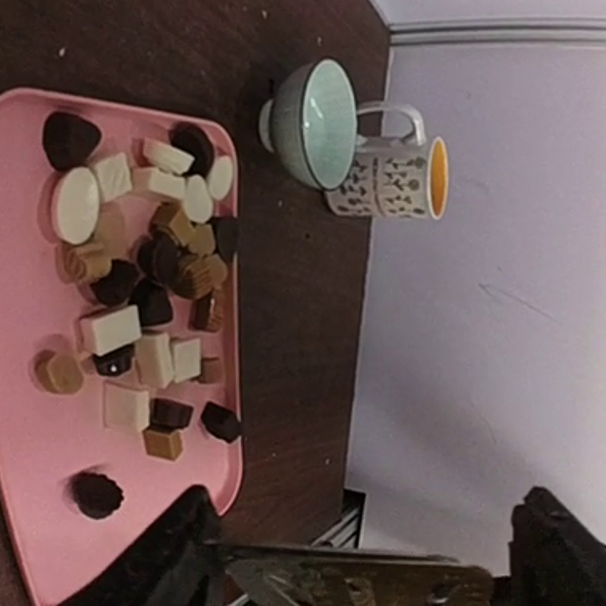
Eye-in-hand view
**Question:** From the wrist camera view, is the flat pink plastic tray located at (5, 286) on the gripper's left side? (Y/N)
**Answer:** Y

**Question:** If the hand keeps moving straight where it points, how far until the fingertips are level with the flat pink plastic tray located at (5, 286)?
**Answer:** Roughly 0.130 m

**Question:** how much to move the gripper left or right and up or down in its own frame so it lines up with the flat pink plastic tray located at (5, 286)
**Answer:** 0.179 m to the left, 0.027 m down

